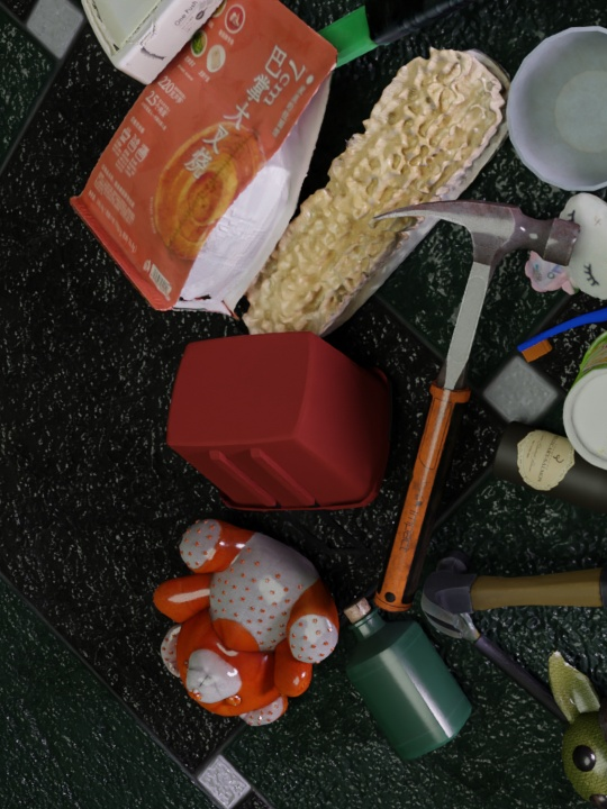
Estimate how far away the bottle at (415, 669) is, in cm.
85.6
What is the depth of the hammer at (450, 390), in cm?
74.8
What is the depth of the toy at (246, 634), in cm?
88.8
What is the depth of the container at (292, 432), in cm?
82.0
